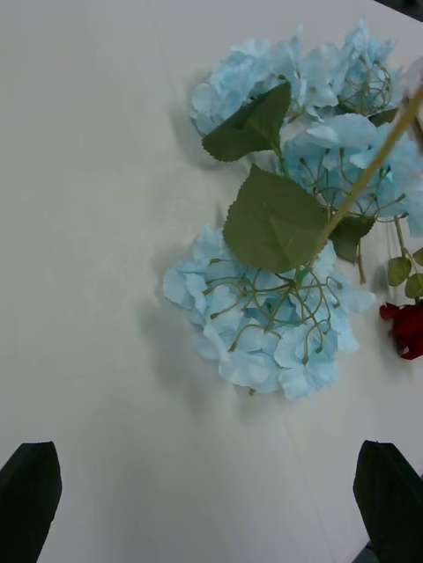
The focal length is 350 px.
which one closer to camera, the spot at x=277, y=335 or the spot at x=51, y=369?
spot at x=51, y=369
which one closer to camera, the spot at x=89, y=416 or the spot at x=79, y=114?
spot at x=89, y=416
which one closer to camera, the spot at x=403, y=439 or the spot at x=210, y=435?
spot at x=210, y=435
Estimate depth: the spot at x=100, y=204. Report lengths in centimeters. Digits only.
26.3
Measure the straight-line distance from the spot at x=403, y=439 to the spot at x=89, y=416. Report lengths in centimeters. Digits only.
35.2
